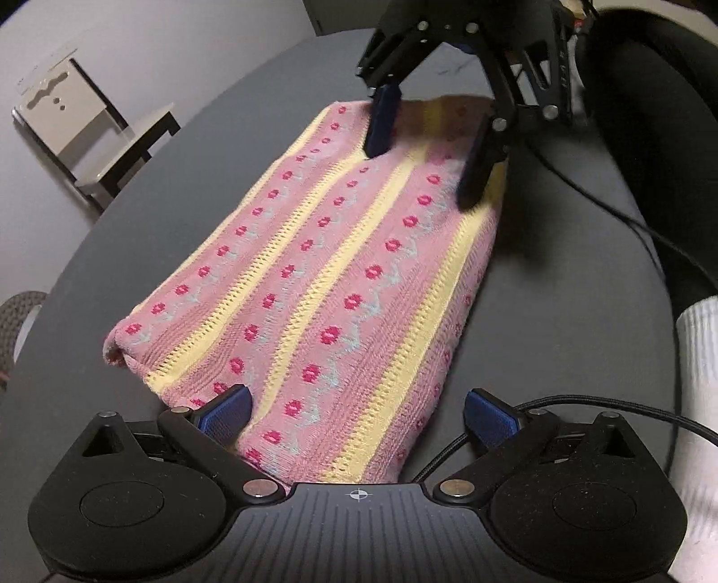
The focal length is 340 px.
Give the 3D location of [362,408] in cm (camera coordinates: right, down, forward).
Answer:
(0.5, 4.4, 13.9)

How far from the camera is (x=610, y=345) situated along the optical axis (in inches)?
5.96

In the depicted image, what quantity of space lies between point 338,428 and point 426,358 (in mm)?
50

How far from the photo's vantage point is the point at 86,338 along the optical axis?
305mm

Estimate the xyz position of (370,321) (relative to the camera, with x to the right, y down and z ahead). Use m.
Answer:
(0.009, 0.008, 0.156)

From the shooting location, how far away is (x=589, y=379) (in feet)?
0.480

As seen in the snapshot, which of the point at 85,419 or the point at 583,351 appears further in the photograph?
the point at 85,419

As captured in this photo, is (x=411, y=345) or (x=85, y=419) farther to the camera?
(x=85, y=419)

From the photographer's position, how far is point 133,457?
2.37 inches

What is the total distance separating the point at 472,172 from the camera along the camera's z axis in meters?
0.164

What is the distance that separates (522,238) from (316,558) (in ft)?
0.725

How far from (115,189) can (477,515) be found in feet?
4.116

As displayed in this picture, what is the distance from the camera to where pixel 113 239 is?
39.8 centimetres

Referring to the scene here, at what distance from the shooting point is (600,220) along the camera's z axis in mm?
194

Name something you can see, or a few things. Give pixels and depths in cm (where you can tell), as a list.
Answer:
- matt grey cloth tabletop (561, 278): 18.3 cm
- dark table (135, 233): 37.9 cm
- folded knit (323, 287)

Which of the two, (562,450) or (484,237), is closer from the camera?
(562,450)

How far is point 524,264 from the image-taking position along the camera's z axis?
0.196 metres

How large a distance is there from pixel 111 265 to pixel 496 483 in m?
0.471
